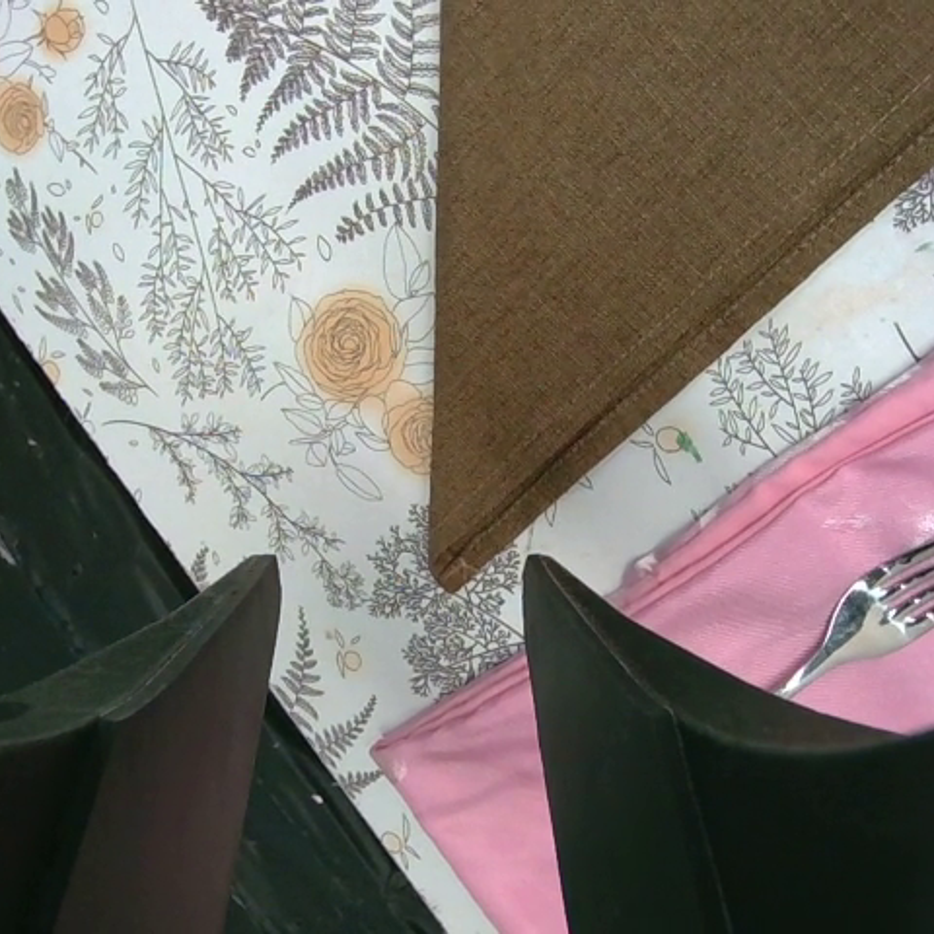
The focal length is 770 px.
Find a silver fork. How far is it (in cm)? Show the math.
Location: (921, 588)
Endpoints: (879, 567), (915, 639)
Span in pixels = sqrt((915 - 879)^2 + (639 - 567)^2) = 80 px
True span ≈ 2.4 cm
Depth = focal length * true span / span in pixels = 770 * 2.4 / 80 = 23.1 cm
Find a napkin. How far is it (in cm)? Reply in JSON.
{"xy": [925, 462], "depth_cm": 20.8}
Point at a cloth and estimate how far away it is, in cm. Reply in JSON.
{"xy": [652, 164], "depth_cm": 22.9}
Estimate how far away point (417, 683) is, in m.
0.281
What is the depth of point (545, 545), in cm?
25.8
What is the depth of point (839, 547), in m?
0.221
